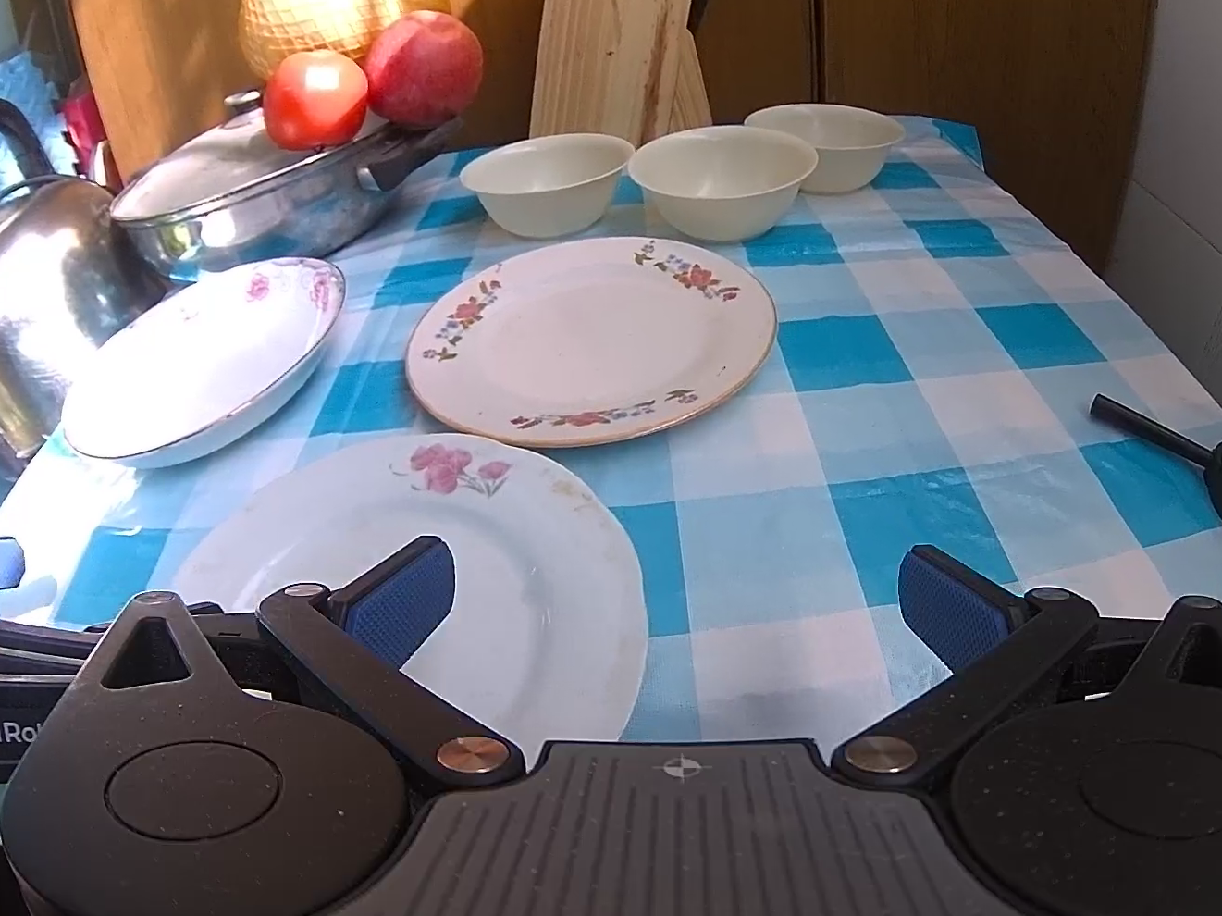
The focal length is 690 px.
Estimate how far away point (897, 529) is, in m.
0.231
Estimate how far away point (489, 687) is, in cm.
18.4
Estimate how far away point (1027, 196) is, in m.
0.657
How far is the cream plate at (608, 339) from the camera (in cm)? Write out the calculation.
True size ≈ 17.1 cm
Opposite edges: (406, 368), (775, 315)
Size in the image = sqrt((775 - 406)^2 + (368 - 315)^2) = 373 px
Depth = focal length * true size / size in the image = 690 * 17.1 / 373 = 31.6 cm
